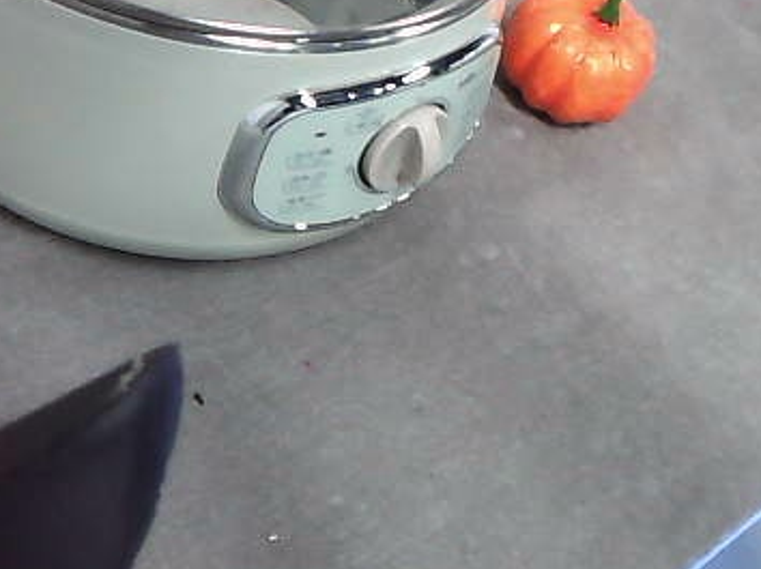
Give the depth of the pot located at (x=93, y=119) relative to the camera. Report lengths in cm. Answer: 32.4 centimetres, roughly.
How far is the pot located at (x=93, y=119) laterally from where the fingertips are, in cm? Answer: Estimate: 13.9 centimetres left.
